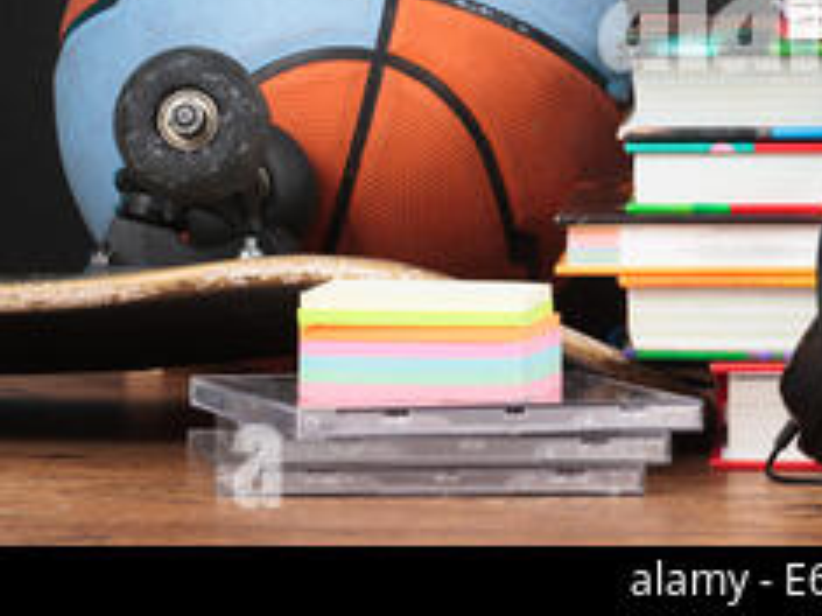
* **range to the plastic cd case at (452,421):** 1.089 m
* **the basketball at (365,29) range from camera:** 1.241 m
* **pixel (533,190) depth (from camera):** 1.261 m
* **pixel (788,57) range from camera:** 1.135 m
